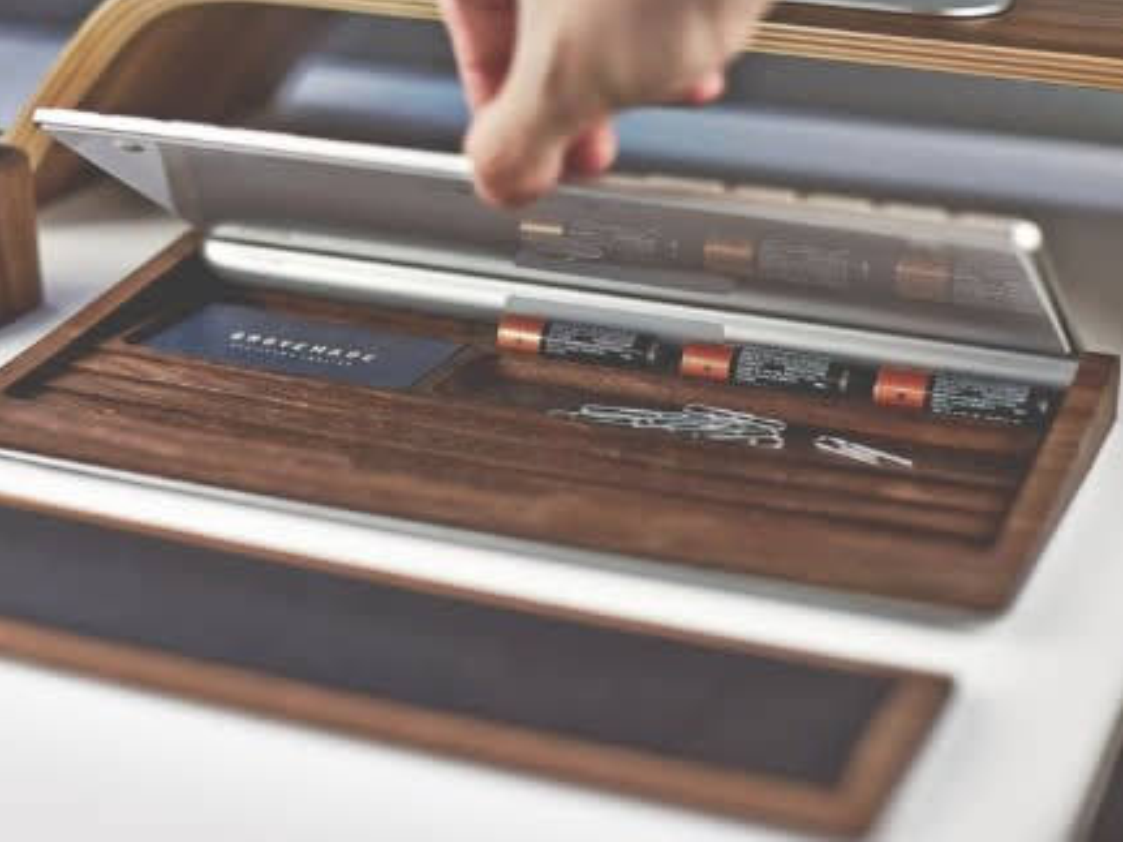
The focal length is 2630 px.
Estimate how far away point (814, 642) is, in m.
0.58
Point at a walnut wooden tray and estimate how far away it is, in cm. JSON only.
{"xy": [548, 462], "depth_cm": 63.4}
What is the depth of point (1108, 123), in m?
0.89
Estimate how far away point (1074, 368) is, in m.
0.66
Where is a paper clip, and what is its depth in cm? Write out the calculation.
Position in the image: (858, 452)
Opposite edges: (814, 441), (910, 465)
Size in the image = √((910 - 814)² + (465 - 441)²) = 99 px
Real size ≈ 2.4 cm
Distance from the camera = focal length × real size / size in the image = 2630 × 2.4 / 99 = 63.8 cm
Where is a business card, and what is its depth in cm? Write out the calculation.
Position in the image: (306, 348)
Opposite edges: (144, 340), (446, 361)
Size in the image = √((446 - 144)² + (361 - 340)²) = 303 px
Real size ≈ 8.1 cm
Distance from the camera = focal length × real size / size in the image = 2630 × 8.1 / 303 = 70.3 cm
